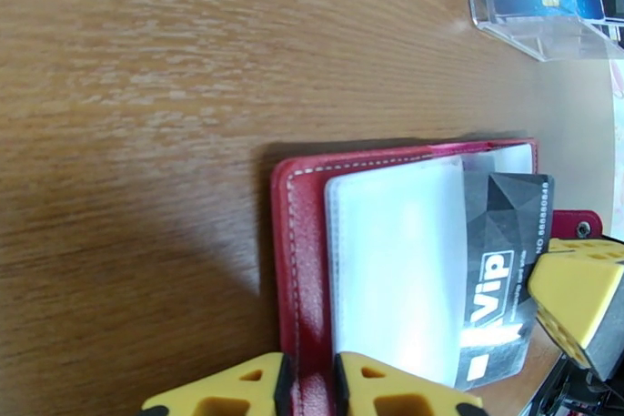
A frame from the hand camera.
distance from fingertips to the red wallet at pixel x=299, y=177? 0.05 m
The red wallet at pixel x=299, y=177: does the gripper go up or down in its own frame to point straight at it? up
